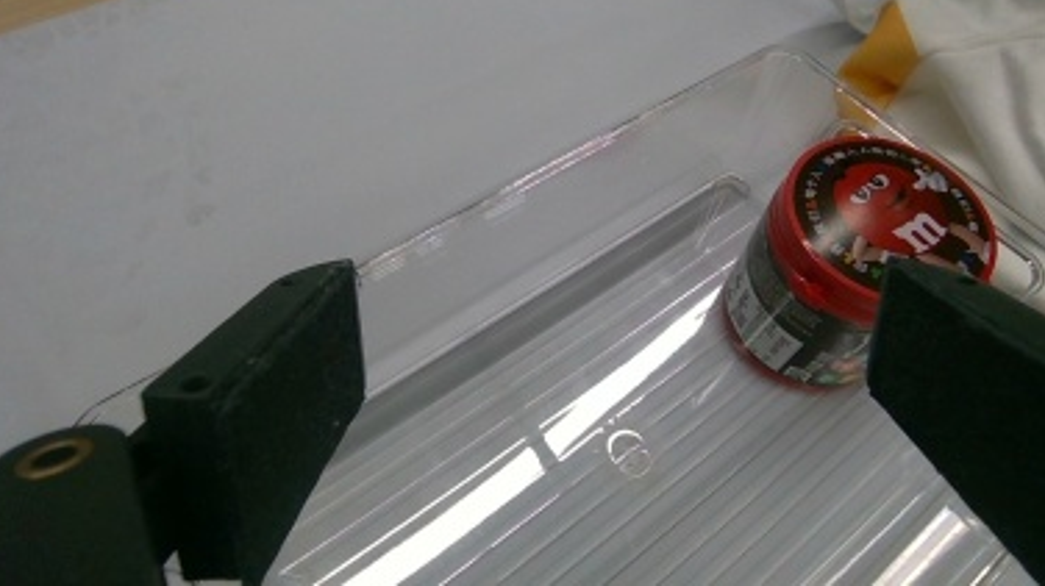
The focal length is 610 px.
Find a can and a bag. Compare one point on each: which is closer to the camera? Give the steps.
Can: at (871, 204), depth ≈ 18.3 cm
Bag: at (993, 59), depth ≈ 22.8 cm
Comparison: 18.3 < 22.8
Closer to the camera: can
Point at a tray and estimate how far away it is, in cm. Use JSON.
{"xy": [573, 451], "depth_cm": 21.9}
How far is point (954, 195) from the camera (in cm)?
18.7
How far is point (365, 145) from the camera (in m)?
0.295
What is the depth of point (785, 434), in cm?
22.4
